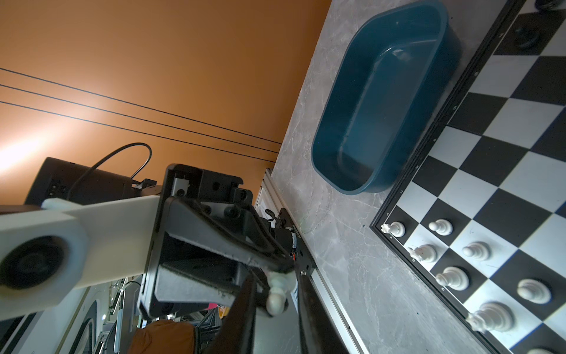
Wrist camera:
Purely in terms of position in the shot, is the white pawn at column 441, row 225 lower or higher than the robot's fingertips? higher
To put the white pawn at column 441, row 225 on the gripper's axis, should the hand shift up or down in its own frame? down
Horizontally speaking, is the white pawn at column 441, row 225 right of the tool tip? yes
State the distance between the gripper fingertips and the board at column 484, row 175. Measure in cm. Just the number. 23.6
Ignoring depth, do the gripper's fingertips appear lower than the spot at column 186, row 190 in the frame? yes
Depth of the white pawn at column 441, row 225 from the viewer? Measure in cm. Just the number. 21.2
